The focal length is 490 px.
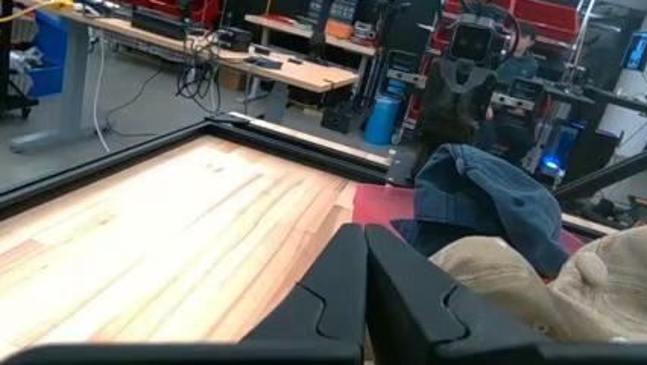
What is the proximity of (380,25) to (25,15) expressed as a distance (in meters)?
2.94

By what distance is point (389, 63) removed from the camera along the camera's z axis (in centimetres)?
459.3

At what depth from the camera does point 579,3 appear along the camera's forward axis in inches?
176.79

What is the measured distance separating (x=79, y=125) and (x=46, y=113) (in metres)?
0.46

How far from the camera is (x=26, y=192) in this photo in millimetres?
464

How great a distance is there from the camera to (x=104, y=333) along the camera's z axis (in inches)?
13.59

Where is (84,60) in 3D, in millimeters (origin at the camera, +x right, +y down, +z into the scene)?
(-1358, -695, 2744)

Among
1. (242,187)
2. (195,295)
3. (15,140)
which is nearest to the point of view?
(195,295)

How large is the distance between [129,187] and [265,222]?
15.9cm

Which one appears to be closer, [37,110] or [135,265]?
[135,265]

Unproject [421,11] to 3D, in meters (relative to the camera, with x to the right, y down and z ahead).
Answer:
(0.911, -1.592, 4.519)

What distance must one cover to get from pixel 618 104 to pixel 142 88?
384.1 cm

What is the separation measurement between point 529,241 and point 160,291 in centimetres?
31.5

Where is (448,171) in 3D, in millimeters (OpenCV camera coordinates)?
(130, -12, 514)

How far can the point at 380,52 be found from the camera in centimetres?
457.5

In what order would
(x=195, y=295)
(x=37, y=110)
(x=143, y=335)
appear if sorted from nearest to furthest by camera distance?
(x=143, y=335), (x=195, y=295), (x=37, y=110)

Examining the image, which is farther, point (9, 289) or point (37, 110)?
point (37, 110)

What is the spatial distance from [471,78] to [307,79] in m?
1.51

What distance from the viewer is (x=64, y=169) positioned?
524mm

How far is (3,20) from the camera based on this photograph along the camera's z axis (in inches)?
99.37

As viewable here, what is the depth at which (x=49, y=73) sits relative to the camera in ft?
10.52

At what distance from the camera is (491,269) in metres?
0.29

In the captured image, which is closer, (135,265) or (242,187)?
(135,265)
